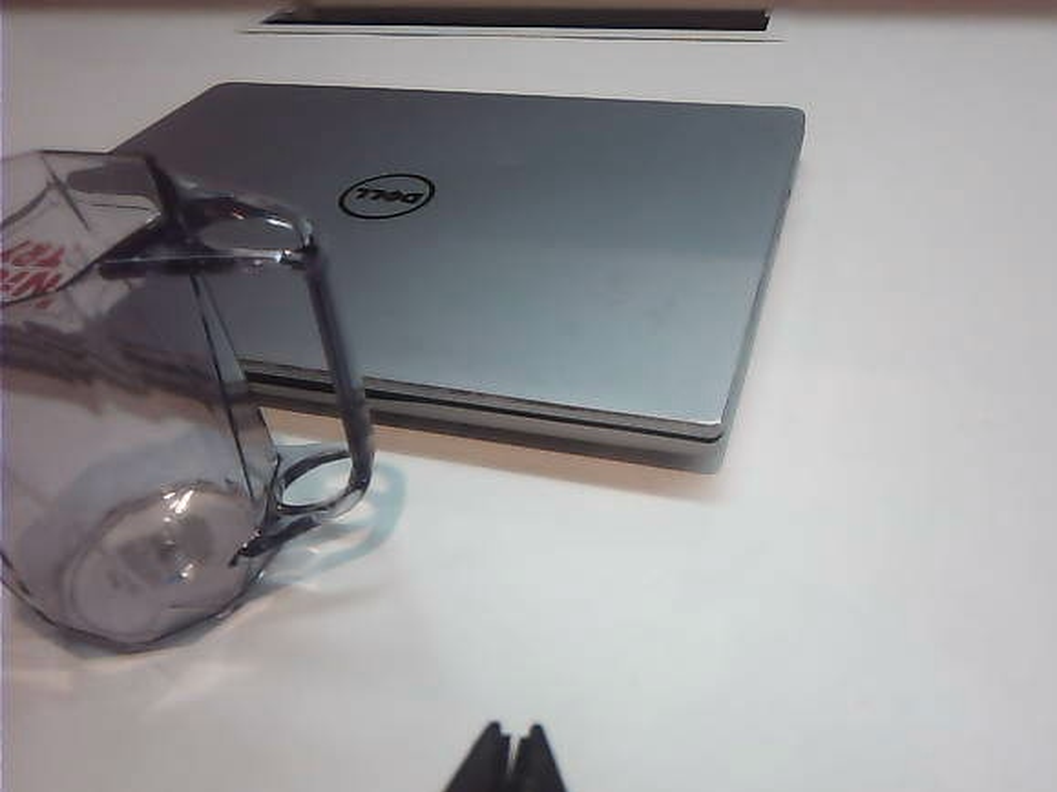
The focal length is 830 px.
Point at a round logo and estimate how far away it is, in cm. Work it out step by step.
Pixel: (387, 196)
Edges: (340, 196), (431, 196)
Size in pixels = 431 − 340 = 91 px
Physical size ≈ 4.0 cm
Depth = focal length × physical size ÷ size in pixels = 830 × 4.0 ÷ 91 = 36.5 cm
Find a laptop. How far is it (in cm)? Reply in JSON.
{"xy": [550, 263], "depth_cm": 30.2}
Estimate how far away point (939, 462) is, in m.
0.24
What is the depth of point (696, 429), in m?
0.23
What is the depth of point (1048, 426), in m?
0.25
